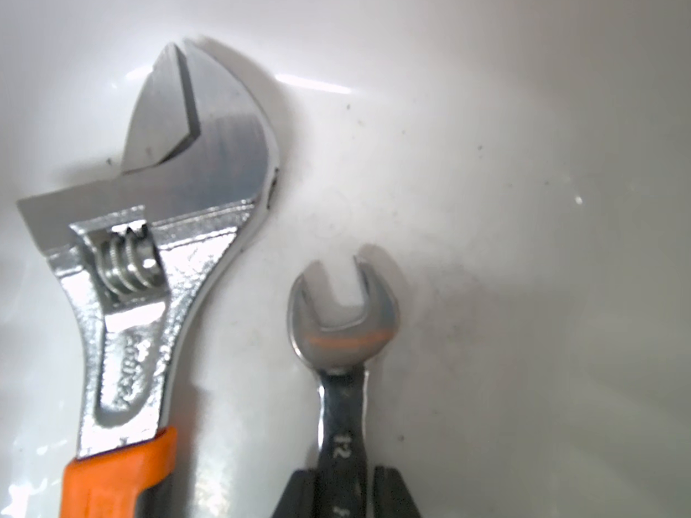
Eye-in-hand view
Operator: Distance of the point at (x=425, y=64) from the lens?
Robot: About 84 millimeters
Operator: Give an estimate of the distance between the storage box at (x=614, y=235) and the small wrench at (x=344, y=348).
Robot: About 66 millimeters
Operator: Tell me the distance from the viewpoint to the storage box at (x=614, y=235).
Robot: About 86 millimeters
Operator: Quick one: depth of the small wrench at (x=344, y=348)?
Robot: About 81 millimeters
